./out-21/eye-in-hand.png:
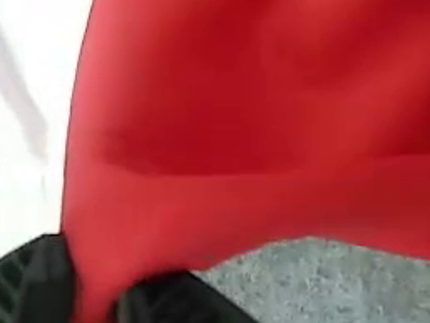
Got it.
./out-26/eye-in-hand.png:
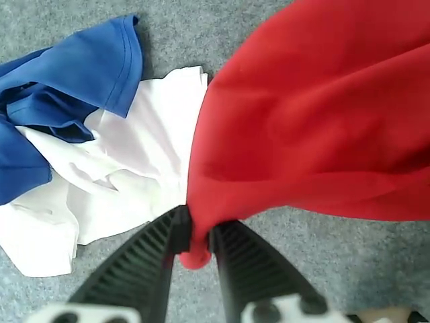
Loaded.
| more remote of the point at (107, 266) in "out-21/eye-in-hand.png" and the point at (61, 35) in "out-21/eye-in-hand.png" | the point at (61, 35) in "out-21/eye-in-hand.png" |
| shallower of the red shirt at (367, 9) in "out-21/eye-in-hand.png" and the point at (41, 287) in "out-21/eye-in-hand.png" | the point at (41, 287) in "out-21/eye-in-hand.png" |
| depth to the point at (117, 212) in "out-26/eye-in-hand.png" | 27.9 centimeters |
